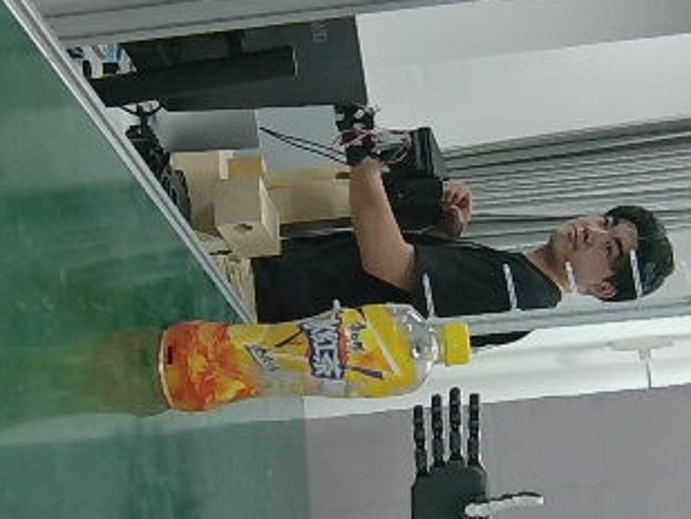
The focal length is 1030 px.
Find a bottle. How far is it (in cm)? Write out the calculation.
Position in the image: (376, 350)
Opposite edges: (311, 318), (318, 394)
Span in the image = √((318 - 311)² + (394 - 318)²) = 76 px
Physical span ≈ 5.8 cm
Distance = focal length · physical span / span in the image = 1030 · 5.8 / 76 = 78.6 cm
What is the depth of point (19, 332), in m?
0.46
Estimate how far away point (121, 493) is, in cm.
60.6
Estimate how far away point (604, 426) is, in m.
1.80
